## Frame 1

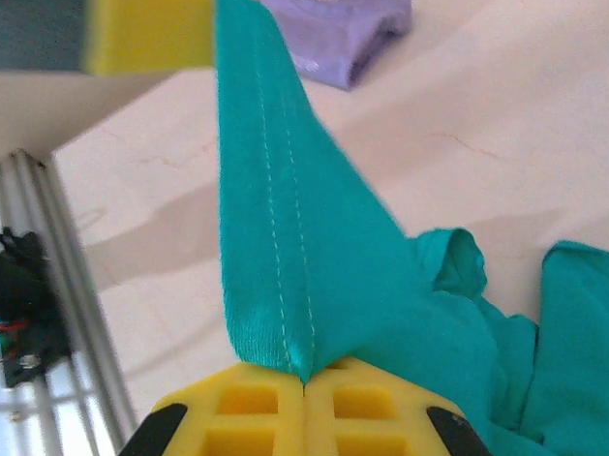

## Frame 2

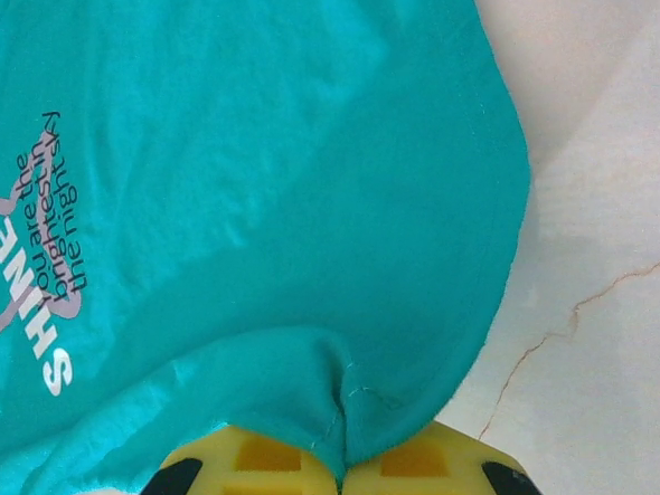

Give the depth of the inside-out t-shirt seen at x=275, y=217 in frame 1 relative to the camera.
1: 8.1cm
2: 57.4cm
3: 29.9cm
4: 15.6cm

1: 8.1cm

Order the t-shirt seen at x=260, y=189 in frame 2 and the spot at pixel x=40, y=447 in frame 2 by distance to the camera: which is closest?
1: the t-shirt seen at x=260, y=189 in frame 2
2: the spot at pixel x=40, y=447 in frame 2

1: the t-shirt seen at x=260, y=189 in frame 2

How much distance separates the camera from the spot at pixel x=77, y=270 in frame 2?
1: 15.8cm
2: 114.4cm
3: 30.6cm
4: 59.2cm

3: 30.6cm

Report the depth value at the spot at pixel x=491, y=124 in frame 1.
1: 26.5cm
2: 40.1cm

2: 40.1cm

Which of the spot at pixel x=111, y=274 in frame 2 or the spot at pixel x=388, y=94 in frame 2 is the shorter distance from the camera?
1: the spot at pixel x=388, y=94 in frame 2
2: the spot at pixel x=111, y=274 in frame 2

1: the spot at pixel x=388, y=94 in frame 2

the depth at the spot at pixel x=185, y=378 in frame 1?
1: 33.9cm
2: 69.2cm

1: 33.9cm

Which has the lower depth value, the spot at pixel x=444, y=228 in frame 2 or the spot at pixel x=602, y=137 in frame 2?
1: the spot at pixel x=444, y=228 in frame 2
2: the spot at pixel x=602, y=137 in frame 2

2: the spot at pixel x=602, y=137 in frame 2

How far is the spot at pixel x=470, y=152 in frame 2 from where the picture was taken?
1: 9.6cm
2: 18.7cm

2: 18.7cm

